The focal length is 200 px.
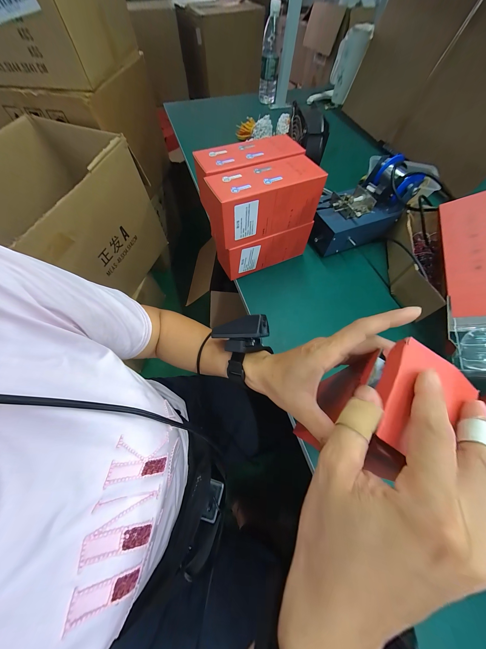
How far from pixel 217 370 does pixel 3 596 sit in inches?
8.30

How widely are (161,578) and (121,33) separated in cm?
145.2

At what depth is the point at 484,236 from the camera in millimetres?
319

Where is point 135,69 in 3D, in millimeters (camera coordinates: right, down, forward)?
(-408, -962, 775)

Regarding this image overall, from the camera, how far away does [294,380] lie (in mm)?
200

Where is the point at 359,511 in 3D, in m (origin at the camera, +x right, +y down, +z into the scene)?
(0.060, 0.095, 0.105)

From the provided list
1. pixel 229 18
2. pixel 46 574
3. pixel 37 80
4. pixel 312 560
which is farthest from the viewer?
pixel 229 18

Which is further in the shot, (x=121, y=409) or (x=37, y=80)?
(x=37, y=80)

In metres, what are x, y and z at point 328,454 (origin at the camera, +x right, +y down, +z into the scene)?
(0.053, 0.080, 0.127)

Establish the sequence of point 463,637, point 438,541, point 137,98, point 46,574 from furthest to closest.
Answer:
point 137,98 → point 463,637 → point 46,574 → point 438,541

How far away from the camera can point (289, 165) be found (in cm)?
33.9

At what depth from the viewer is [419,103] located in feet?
2.206

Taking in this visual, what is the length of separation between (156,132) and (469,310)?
4.504ft

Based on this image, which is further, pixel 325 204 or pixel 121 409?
pixel 325 204

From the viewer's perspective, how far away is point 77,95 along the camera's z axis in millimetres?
625

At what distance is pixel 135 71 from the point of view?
779 mm

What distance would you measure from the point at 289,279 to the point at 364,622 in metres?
0.469

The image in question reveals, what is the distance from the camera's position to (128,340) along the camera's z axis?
0.854ft

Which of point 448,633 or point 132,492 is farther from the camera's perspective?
point 448,633

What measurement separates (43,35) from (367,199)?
93.2cm

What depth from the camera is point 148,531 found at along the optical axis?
0.178 m

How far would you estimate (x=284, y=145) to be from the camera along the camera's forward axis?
13.97 inches

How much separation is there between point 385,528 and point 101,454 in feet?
0.634
